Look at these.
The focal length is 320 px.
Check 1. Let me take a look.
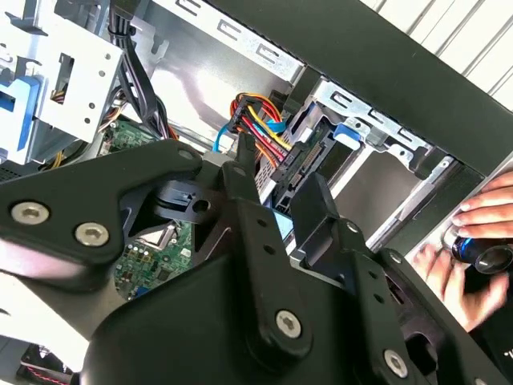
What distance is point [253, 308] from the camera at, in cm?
6.4
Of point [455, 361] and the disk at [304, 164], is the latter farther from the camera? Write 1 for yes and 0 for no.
1
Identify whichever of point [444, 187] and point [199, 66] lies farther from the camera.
point [199, 66]
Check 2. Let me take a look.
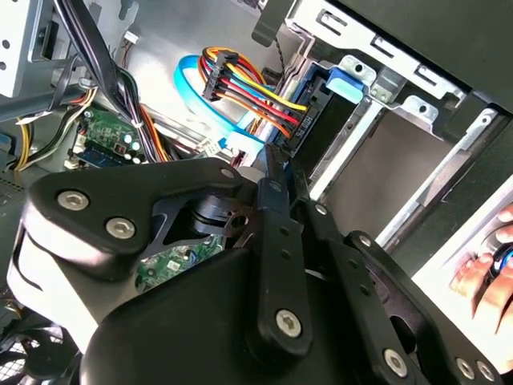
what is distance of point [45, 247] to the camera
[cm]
6.7
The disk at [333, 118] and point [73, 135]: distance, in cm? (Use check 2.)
27.0
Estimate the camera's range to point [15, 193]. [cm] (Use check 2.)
28.9
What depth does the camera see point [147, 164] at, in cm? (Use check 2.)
9.3
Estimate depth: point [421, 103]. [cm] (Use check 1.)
17.0
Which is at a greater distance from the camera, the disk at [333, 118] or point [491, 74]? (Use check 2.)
disk at [333, 118]
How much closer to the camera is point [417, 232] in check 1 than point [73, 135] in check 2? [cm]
10.3
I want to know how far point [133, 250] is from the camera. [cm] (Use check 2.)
6.8
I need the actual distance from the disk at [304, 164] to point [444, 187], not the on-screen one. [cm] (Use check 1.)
8.7
